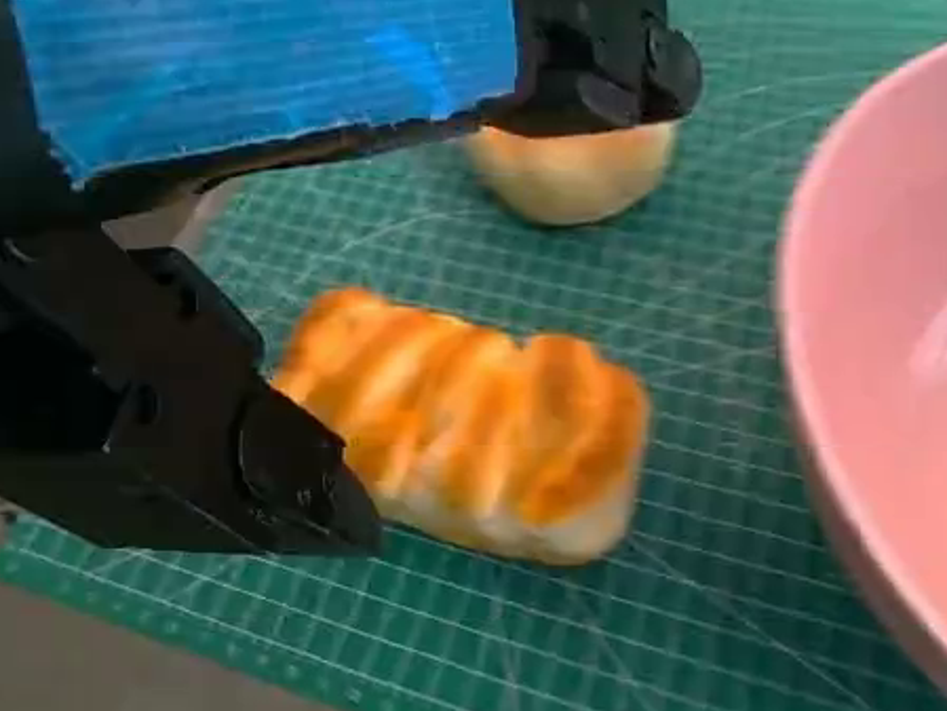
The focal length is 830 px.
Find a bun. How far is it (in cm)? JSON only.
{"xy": [570, 171], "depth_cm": 28.0}
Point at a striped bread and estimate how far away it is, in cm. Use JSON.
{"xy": [471, 423], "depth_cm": 22.1}
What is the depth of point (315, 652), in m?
0.226
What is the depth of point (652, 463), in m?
0.249
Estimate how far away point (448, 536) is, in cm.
23.1
